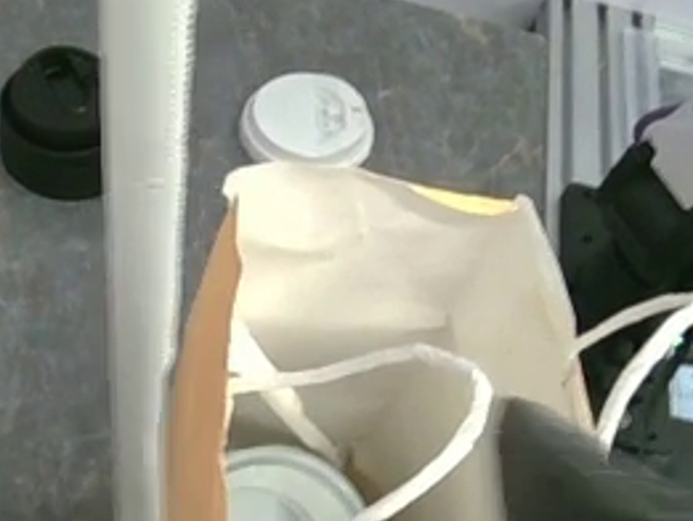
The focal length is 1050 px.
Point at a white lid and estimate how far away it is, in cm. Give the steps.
Location: (304, 115)
Edge pixels: (243, 114), (372, 122)
Size in the image = √((372 − 243)² + (122 − 114)²) = 129 px
Real size ≈ 8.9 cm
Distance from the camera = focal length × real size / size in the image = 1050 × 8.9 / 129 = 72.4 cm
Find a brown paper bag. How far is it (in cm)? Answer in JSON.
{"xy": [338, 267], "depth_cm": 39.7}
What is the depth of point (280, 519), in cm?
43.4
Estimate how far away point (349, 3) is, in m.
0.810
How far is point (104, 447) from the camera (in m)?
0.579
